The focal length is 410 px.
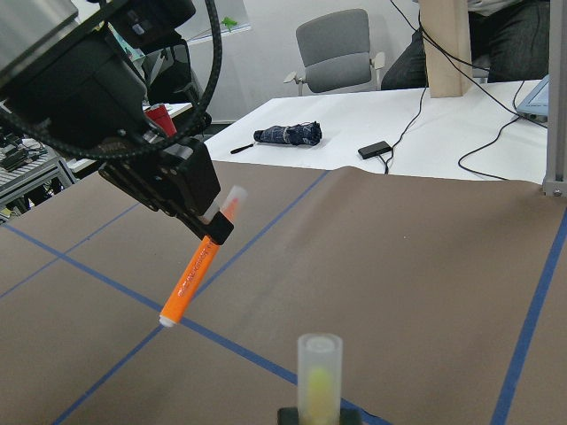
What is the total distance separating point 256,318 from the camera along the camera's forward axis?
515 millimetres

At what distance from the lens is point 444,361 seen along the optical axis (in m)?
0.389

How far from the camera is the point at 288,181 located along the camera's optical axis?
80.8cm

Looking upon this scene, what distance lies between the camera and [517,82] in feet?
3.679

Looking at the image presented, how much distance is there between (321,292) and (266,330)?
8.4cm

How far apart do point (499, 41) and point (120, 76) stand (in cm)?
136.1

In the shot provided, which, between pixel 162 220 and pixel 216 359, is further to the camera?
pixel 162 220

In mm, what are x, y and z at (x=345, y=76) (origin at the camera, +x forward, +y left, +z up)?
(2487, -374, 819)

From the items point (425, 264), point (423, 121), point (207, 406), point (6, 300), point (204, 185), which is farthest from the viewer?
point (423, 121)

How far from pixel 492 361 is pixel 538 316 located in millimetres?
71

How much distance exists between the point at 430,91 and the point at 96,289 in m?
1.036

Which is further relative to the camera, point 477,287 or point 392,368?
point 477,287

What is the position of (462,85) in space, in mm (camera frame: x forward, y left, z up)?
(1153, -506, 355)

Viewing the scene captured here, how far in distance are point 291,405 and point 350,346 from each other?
86mm

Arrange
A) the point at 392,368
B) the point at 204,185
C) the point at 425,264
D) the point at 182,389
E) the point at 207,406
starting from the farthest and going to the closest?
1. the point at 425,264
2. the point at 182,389
3. the point at 207,406
4. the point at 392,368
5. the point at 204,185

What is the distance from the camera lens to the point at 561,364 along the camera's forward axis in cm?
35.3

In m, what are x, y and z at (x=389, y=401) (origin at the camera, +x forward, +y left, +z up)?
(0.372, -0.096, -0.174)

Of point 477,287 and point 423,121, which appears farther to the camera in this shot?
point 423,121

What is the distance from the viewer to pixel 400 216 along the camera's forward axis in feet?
1.967

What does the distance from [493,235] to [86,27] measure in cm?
48.3

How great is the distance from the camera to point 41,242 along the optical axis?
36.59 inches

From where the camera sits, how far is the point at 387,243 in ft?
1.834

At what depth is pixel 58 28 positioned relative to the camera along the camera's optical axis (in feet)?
0.761
